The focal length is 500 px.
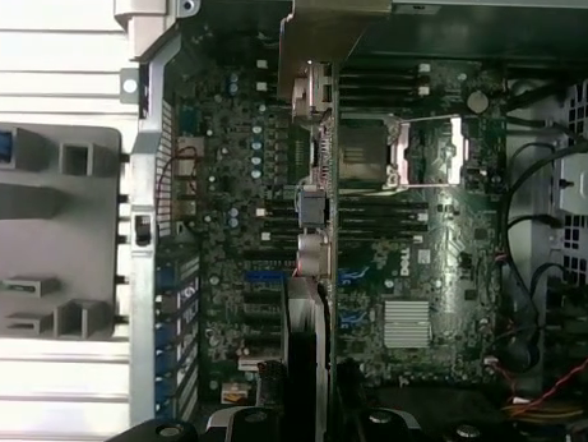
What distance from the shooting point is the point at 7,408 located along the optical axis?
0.490 m

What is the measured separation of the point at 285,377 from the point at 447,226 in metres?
0.371

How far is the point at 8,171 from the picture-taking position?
1.577 ft

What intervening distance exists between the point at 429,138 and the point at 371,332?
19.1cm

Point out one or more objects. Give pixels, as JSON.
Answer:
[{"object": "gpu", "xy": [328, 40]}]

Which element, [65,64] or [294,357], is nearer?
[294,357]

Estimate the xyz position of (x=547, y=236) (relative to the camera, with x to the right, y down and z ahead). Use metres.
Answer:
(0.248, 0.016, 0.492)

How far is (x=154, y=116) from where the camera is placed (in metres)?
0.336

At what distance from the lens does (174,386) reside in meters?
0.372

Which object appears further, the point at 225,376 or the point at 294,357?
the point at 225,376

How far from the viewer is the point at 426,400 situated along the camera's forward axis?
43.5 centimetres

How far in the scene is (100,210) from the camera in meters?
0.487

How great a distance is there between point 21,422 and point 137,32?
0.401 meters

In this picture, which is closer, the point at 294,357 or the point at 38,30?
the point at 294,357

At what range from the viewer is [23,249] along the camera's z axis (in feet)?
1.593

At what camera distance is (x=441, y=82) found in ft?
1.547

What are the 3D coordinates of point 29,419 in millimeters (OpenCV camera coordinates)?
(-263, 198, 490)

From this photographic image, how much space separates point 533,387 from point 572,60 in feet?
1.008
